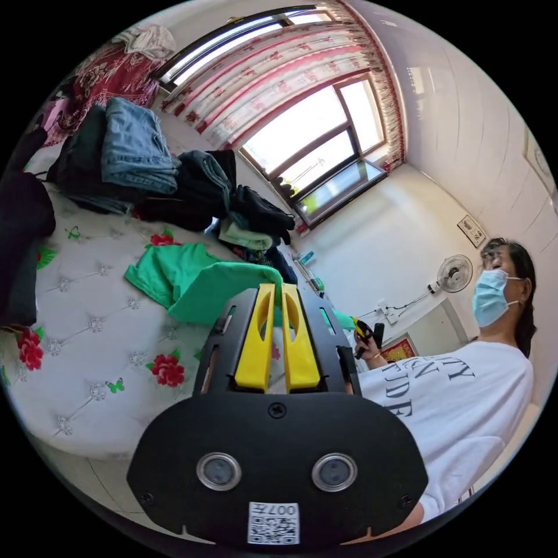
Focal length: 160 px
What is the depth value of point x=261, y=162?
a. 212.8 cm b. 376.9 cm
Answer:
a
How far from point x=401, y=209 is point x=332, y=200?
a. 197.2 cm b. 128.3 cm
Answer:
b
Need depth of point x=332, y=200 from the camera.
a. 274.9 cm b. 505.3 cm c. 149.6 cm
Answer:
a
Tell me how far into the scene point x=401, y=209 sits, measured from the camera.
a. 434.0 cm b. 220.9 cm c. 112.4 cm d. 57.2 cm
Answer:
b
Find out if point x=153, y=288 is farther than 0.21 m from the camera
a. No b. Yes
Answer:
b
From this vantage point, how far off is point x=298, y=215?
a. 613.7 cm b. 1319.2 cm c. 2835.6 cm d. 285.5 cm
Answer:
d
